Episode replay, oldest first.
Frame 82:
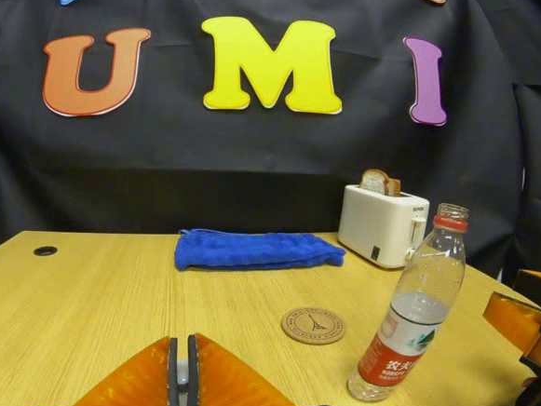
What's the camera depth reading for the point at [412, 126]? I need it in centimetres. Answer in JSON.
{"estimate_cm": 73.9}
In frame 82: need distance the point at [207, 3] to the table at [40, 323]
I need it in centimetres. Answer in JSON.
{"estimate_cm": 87.5}
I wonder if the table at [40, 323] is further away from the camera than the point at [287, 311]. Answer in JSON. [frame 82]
{"estimate": false}
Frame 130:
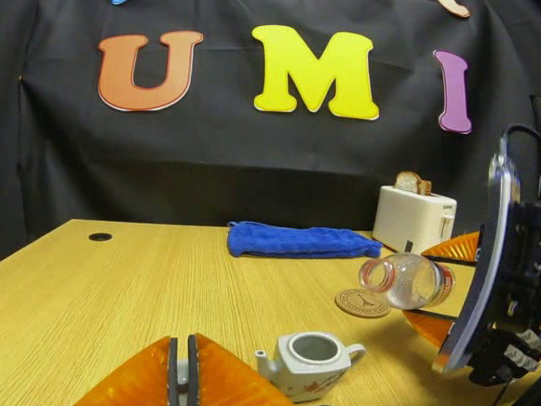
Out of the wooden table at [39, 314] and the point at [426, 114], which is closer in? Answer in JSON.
{"estimate": "wooden table at [39, 314]"}
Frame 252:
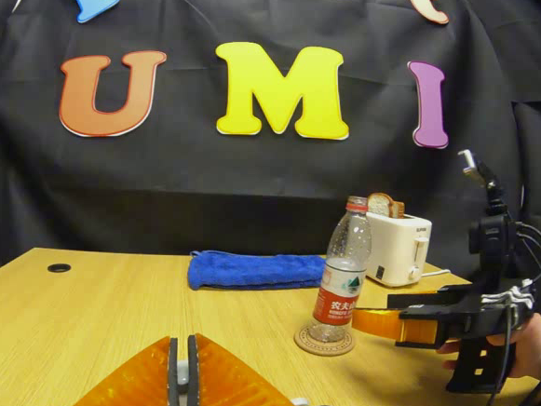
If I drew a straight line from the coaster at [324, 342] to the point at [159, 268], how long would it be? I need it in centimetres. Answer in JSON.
{"estimate_cm": 39.9}
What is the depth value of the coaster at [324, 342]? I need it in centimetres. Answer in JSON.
{"estimate_cm": 36.5}
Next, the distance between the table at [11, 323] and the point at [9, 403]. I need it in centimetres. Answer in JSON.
{"estimate_cm": 17.9}
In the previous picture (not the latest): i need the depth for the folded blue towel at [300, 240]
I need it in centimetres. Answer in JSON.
{"estimate_cm": 62.7}
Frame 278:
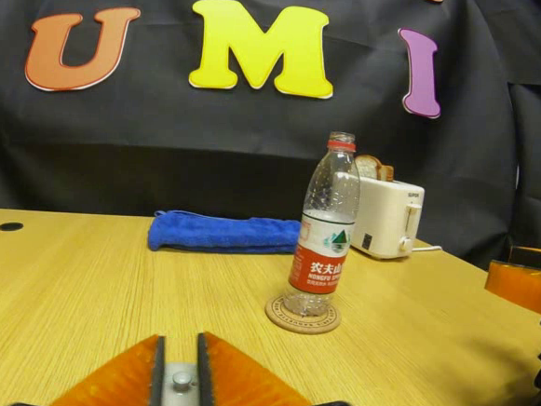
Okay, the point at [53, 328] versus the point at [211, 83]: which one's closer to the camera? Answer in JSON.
{"estimate": "point at [53, 328]"}
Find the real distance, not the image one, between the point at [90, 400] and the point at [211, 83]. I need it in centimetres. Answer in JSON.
{"estimate_cm": 66.8}
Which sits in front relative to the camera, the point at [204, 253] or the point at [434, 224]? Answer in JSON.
{"estimate": "point at [204, 253]"}
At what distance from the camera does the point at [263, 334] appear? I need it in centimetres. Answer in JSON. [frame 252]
{"estimate_cm": 38.4}
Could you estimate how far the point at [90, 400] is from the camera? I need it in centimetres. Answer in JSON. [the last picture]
{"estimate_cm": 6.9}
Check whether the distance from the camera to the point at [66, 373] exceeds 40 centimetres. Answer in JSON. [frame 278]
{"estimate": false}
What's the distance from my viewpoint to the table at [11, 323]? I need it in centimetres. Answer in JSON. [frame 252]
{"estimate_cm": 25.7}
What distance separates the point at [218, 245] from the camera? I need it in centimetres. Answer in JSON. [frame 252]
{"estimate_cm": 71.6}
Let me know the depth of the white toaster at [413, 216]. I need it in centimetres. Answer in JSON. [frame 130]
{"estimate_cm": 60.7}
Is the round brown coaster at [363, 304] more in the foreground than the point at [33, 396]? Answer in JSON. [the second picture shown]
{"estimate": false}
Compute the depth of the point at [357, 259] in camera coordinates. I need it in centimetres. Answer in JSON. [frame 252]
{"estimate_cm": 35.3}
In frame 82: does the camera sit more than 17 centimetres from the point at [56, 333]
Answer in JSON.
{"estimate": true}
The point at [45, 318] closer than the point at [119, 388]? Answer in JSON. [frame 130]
{"estimate": false}
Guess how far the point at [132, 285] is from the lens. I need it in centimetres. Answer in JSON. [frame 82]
{"estimate_cm": 41.8}
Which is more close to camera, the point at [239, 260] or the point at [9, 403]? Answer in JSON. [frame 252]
{"estimate": "point at [9, 403]"}
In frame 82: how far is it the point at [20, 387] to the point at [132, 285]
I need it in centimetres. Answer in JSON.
{"estimate_cm": 27.4}
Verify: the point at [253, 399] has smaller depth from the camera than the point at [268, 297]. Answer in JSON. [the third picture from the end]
{"estimate": true}
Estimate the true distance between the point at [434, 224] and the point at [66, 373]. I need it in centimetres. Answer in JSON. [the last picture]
{"estimate_cm": 89.3}
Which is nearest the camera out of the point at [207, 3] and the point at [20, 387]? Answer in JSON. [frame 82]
{"estimate": "point at [20, 387]"}
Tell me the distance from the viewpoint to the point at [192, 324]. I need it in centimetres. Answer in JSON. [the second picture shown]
{"estimate_cm": 31.6}
